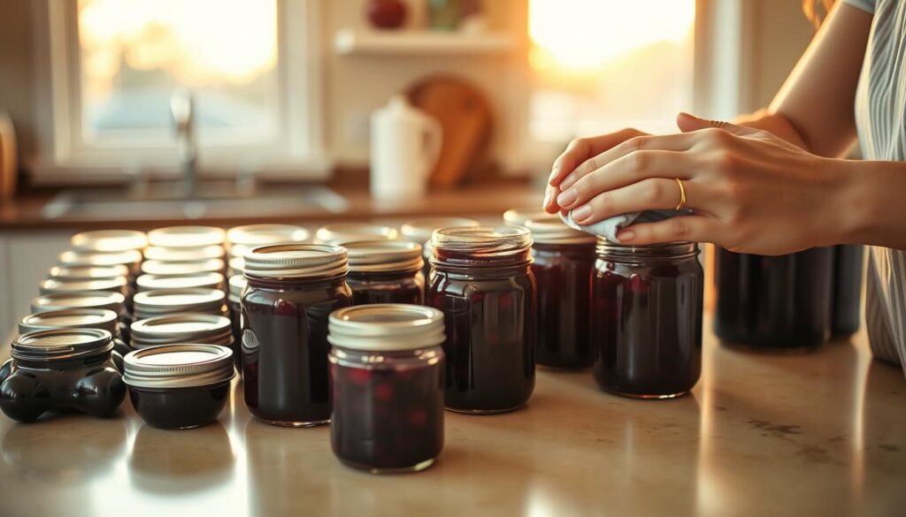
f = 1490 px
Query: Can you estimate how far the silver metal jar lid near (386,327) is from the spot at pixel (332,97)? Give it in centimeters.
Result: 195.8 centimetres.
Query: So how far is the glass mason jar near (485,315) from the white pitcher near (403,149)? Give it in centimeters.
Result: 168.5 centimetres.
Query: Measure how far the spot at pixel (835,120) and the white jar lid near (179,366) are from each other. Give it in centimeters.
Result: 63.3 centimetres.
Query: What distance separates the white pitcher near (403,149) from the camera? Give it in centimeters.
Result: 271.1 centimetres.
